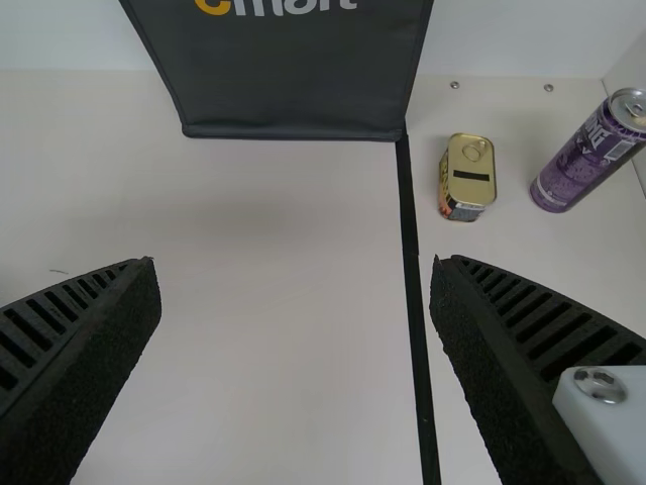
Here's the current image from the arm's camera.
how far away is the surface at x=97, y=441 from the camera in this shot
38.2 centimeters

how far away is the surface at x=446, y=371 from the camera in this shot
41.5 centimeters

how far away is the surface at x=96, y=362 from the camera in this shot
8.1 centimeters

how far away is the surface at x=21, y=125 from the camera in this shot
54.3 centimeters

